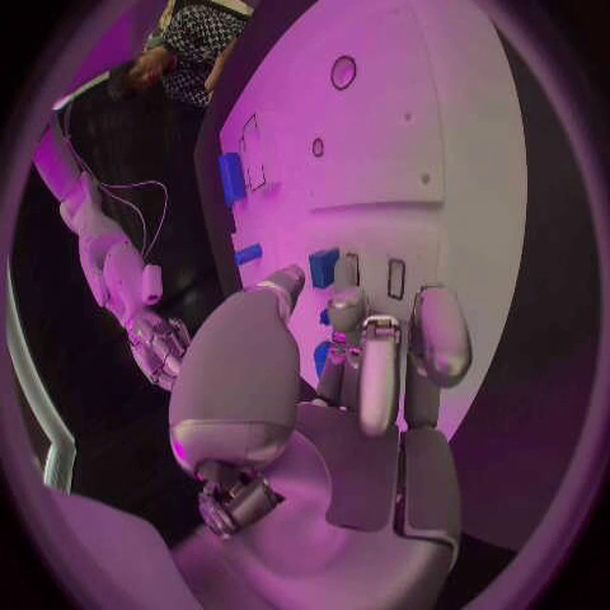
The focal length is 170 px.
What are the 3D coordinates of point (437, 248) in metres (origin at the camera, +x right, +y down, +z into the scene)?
(0.079, -0.028, 0.085)

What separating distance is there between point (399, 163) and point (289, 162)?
0.105 m

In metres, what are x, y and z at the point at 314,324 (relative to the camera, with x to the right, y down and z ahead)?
(0.009, 0.020, 0.215)

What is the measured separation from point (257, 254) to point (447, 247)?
0.211 metres

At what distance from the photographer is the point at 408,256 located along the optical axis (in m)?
0.099

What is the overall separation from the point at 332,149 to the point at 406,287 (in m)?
0.096

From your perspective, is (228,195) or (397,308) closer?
(397,308)

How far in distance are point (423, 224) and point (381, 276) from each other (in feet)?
0.137

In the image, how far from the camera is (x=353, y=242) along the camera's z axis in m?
0.127

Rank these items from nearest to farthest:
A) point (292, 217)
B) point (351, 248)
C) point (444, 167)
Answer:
point (444, 167), point (351, 248), point (292, 217)

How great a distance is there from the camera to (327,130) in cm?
10.4

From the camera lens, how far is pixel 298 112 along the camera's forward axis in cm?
11.3

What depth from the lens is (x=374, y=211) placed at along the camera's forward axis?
0.109m

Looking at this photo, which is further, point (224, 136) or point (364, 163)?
point (224, 136)

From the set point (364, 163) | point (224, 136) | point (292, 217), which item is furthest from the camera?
point (224, 136)

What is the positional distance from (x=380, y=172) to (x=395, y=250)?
42 millimetres

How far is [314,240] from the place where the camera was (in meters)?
0.159

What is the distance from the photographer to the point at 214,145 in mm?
278

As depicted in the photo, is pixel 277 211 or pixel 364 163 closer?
pixel 364 163

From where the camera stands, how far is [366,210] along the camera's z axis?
11.3cm

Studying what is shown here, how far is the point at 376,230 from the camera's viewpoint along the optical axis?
0.111 m

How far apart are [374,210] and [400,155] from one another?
0.036 metres

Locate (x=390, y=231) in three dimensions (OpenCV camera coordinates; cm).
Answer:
(5.5, -3.9, 10.3)
